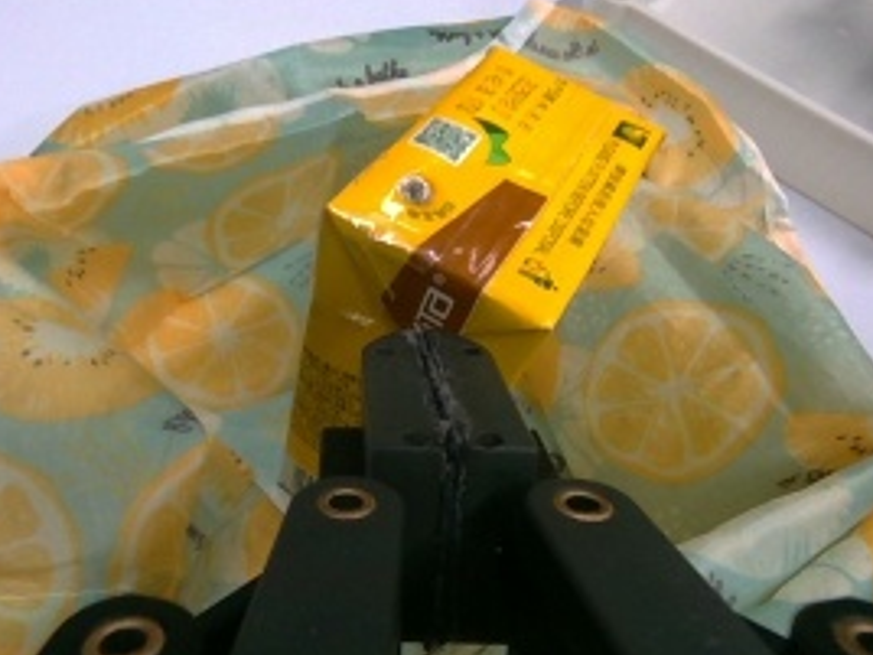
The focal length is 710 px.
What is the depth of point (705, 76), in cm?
30.1
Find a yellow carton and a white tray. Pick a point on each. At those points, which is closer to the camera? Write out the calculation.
Yellow carton: at (467, 226), depth: about 11.3 cm
White tray: at (802, 66), depth: about 36.7 cm
Comparison: 11.3 < 36.7
Closer: yellow carton
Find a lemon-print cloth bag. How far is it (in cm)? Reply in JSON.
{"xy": [30, 376], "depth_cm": 13.8}
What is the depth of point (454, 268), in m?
0.108
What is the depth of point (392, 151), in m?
0.119
